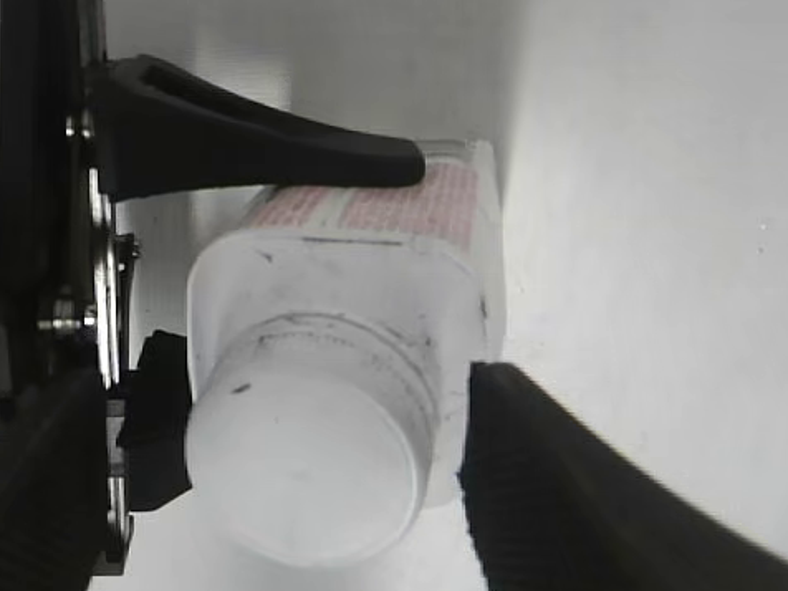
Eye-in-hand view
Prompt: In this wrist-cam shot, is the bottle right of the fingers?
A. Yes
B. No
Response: A

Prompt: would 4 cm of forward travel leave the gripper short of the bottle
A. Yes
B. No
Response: B

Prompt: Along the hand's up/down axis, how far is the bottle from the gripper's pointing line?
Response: Up by 0.8 cm.

